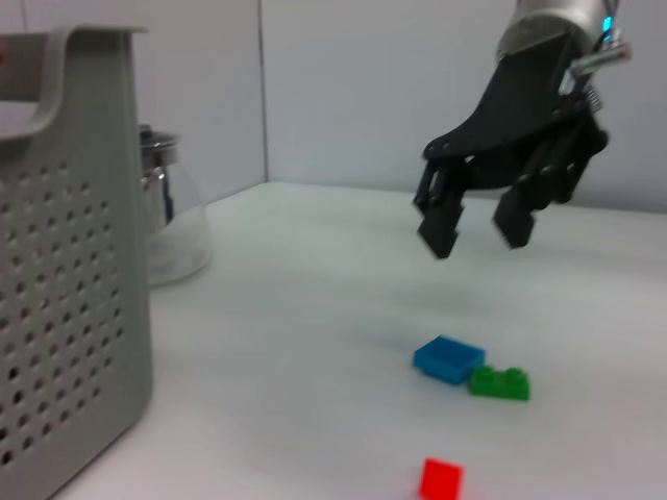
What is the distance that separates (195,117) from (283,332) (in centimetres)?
40.1

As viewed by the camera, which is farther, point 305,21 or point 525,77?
point 305,21

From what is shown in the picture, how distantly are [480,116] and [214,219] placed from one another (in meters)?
0.44

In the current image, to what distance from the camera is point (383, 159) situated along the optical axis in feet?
2.81

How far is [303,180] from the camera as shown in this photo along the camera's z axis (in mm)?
910

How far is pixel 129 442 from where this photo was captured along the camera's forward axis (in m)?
0.31

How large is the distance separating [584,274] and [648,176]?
11.18 inches

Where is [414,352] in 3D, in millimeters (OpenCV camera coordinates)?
(52, 59, 379)

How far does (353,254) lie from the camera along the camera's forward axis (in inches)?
23.44

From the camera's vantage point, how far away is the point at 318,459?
0.30 m

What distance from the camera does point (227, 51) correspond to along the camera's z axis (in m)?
0.80

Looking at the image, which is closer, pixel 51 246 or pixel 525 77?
pixel 51 246

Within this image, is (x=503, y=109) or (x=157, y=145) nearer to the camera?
(x=503, y=109)

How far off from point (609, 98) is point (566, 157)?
52.2 cm

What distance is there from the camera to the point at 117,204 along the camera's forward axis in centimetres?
28.4

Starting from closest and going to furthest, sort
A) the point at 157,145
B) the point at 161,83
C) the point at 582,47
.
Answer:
the point at 582,47 < the point at 157,145 < the point at 161,83

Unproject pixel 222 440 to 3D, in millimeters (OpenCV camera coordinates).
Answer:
(-52, 92, 316)

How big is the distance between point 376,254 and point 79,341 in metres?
0.36

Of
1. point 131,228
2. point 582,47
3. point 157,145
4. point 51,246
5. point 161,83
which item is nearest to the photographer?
point 51,246

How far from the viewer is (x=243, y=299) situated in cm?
49.2

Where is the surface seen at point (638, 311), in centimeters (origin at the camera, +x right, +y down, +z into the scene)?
(22.7, 4.2, 46.8)

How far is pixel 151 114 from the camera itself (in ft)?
2.22

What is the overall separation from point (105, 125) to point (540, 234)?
500mm
